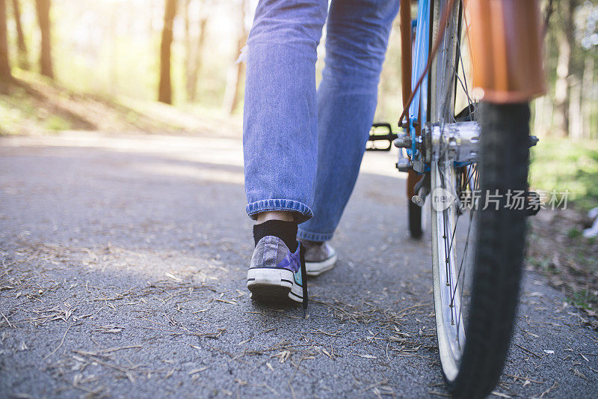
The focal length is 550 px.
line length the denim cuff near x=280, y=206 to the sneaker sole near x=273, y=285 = 13.6 cm
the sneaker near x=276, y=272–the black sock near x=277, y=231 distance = 7.3 cm
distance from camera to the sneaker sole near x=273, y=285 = 94.4 cm
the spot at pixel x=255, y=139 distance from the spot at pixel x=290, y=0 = 26.0 cm
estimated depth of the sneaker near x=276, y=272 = 94.2 cm
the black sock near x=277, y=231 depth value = 97.0 cm
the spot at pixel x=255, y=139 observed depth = 98.3 cm
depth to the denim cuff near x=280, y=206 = 95.8 cm
